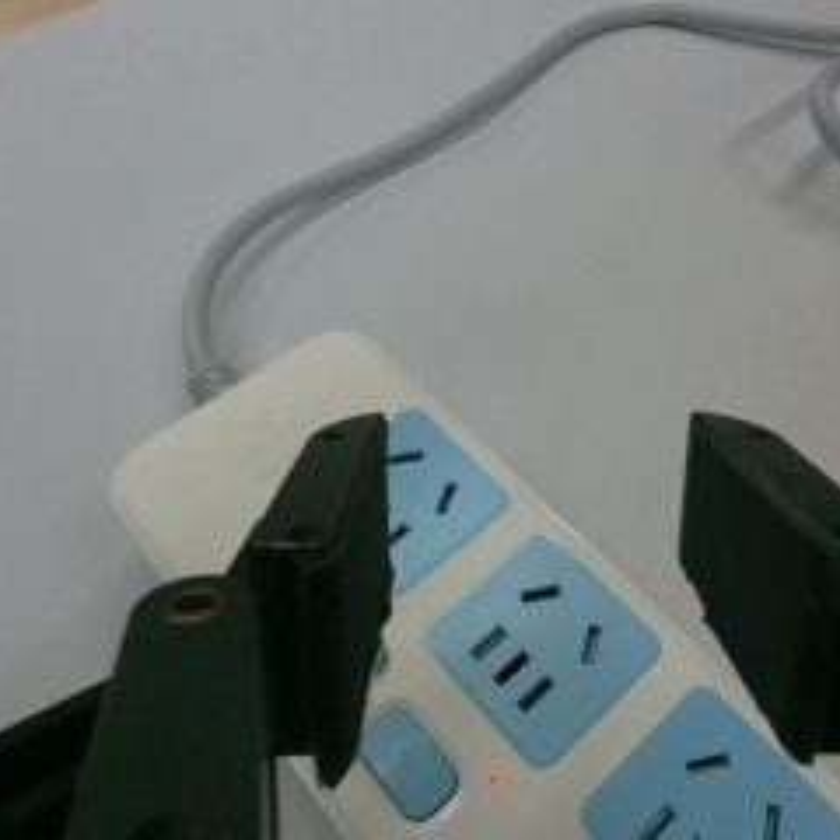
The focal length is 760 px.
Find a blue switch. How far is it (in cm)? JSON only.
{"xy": [407, 768], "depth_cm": 13.4}
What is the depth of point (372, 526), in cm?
9.0
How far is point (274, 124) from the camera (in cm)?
28.6
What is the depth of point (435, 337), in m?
0.228
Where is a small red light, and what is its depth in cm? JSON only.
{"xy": [491, 778], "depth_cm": 13.3}
